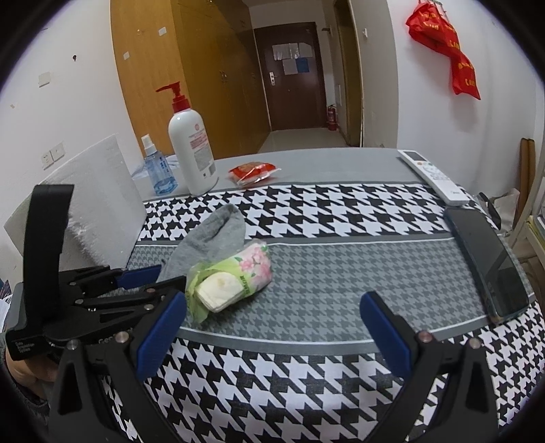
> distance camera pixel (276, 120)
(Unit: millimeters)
3410 mm.
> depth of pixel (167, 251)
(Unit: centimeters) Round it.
24 cm.
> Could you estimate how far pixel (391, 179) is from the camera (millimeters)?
292 mm.
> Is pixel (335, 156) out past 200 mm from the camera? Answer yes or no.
Yes.
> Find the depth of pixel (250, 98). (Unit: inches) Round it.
93 in.
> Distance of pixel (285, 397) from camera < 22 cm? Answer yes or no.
Yes.
